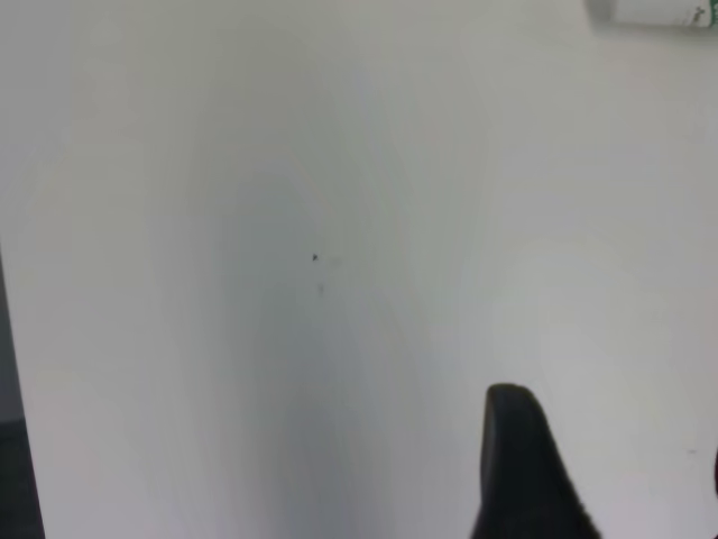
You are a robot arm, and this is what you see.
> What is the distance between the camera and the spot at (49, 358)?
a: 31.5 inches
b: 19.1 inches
b: 19.1 inches
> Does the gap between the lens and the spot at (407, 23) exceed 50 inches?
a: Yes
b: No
b: No
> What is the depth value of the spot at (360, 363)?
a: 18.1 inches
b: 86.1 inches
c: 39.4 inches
a: 18.1 inches
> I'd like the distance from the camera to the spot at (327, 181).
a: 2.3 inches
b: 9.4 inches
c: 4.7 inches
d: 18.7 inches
d: 18.7 inches
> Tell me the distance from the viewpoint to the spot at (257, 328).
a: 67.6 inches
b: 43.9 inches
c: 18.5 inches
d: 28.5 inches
c: 18.5 inches
